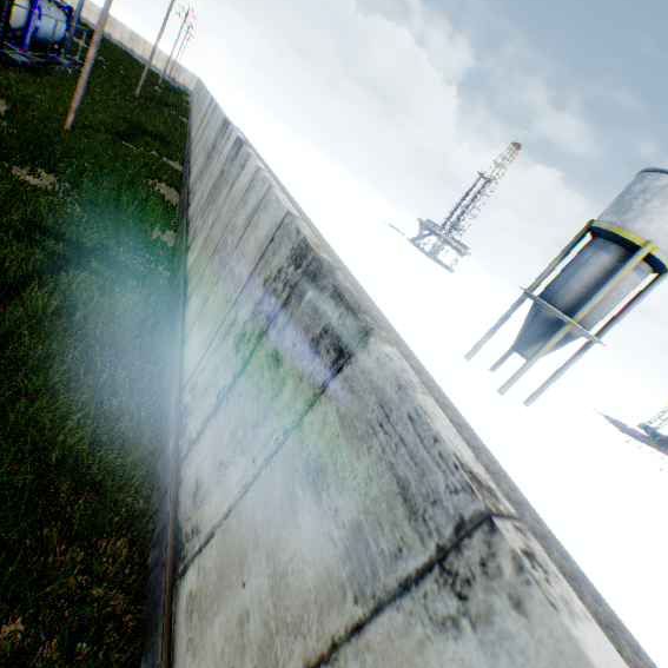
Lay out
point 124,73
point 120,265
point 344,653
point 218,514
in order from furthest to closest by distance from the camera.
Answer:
point 124,73
point 120,265
point 218,514
point 344,653

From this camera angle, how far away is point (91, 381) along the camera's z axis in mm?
4914

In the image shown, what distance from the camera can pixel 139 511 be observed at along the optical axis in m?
4.14

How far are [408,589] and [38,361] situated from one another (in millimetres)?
5407

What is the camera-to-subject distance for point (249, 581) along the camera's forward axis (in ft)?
7.94

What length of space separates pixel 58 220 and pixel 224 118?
7.09 m

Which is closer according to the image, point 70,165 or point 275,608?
point 275,608

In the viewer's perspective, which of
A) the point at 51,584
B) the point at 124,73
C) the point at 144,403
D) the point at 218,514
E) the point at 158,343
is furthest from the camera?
the point at 124,73

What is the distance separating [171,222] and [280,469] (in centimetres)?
1147

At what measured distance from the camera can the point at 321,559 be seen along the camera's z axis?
1.99 m

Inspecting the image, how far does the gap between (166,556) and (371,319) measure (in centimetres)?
302

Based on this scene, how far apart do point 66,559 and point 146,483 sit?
1.05 m

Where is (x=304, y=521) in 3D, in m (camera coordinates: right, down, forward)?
(-0.17, 1.09, 2.19)

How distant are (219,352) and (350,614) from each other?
3.27 meters

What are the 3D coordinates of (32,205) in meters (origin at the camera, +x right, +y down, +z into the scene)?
(-6.19, -2.63, 7.48)

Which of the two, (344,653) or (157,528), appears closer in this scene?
(344,653)

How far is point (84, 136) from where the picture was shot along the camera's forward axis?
13958 millimetres

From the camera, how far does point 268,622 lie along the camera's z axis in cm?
214

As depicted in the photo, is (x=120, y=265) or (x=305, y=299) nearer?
(x=305, y=299)

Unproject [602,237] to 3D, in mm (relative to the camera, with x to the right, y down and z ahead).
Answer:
(13451, -4858, 19420)

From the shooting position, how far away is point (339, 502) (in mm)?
2018

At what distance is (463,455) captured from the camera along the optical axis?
168 centimetres

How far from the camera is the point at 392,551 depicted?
1.66 metres
